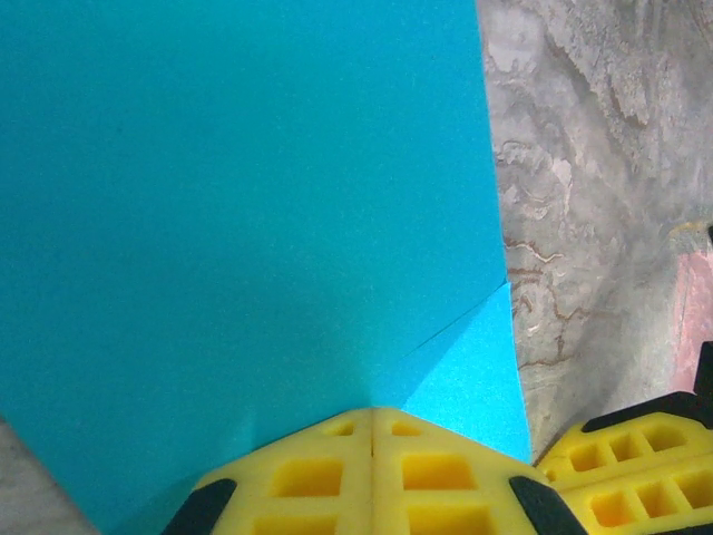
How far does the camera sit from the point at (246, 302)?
About 6.9 cm
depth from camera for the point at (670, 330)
About 23.1 cm
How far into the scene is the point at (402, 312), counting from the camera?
About 9.3 cm
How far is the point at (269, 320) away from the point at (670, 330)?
About 24.1 cm
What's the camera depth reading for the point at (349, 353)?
About 8.5 cm
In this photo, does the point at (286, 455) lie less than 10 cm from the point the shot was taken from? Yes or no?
Yes
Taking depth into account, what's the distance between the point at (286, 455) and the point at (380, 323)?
About 3.1 cm
